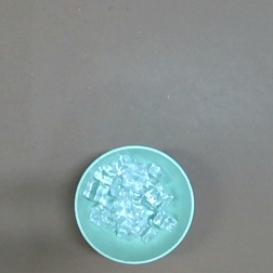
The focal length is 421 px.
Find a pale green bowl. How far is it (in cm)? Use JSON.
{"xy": [177, 231], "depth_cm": 48.9}
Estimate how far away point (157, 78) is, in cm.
51.3
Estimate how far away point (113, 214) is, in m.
0.501
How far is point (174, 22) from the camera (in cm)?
50.8
